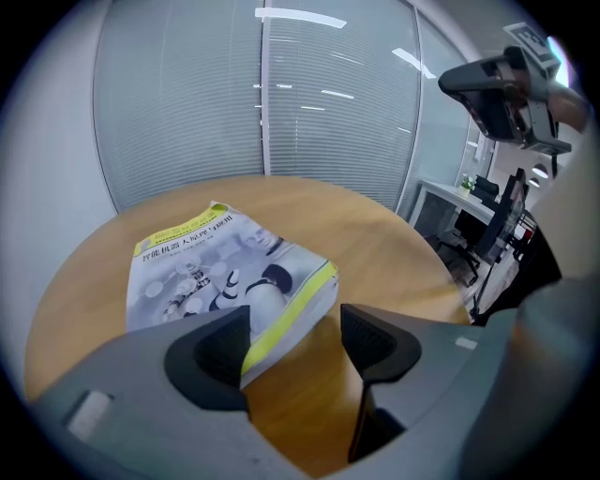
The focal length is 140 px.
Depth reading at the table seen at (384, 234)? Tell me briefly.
The table seen at (384, 234) sits 237 mm from the camera.

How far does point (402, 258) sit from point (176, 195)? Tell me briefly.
distance from point (176, 195) to point (402, 258) is roughly 652 mm

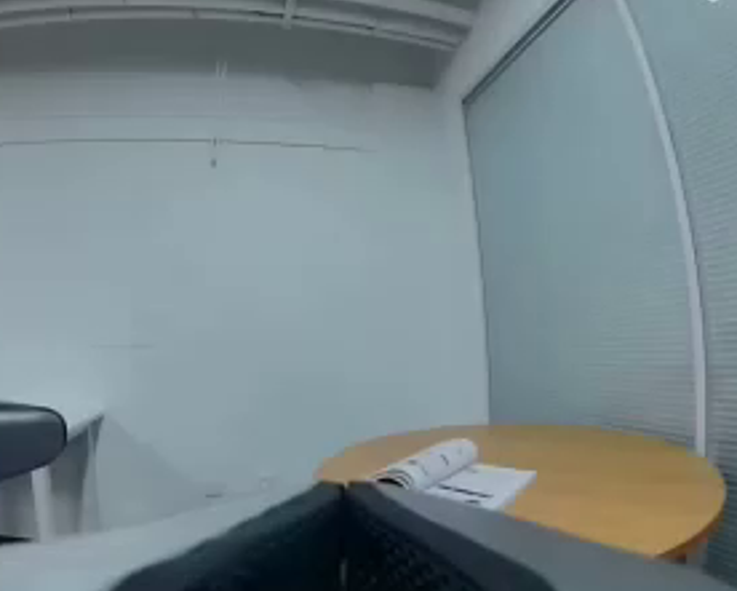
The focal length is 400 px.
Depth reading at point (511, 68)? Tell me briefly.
Point (511, 68) sits 1766 mm from the camera.

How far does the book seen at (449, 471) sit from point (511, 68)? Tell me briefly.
distance from point (511, 68) to the book seen at (449, 471) is roughly 1822 mm

